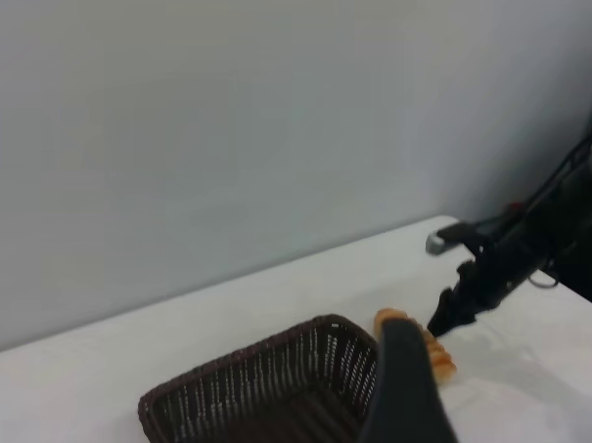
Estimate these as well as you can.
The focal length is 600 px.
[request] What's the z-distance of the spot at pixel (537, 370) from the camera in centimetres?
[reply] 86.9
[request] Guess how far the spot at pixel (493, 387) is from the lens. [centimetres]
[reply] 83.3
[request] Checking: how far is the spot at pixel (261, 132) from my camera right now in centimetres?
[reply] 89.7
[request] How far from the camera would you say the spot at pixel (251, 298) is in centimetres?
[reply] 98.3
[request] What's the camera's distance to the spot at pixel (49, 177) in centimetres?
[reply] 76.4
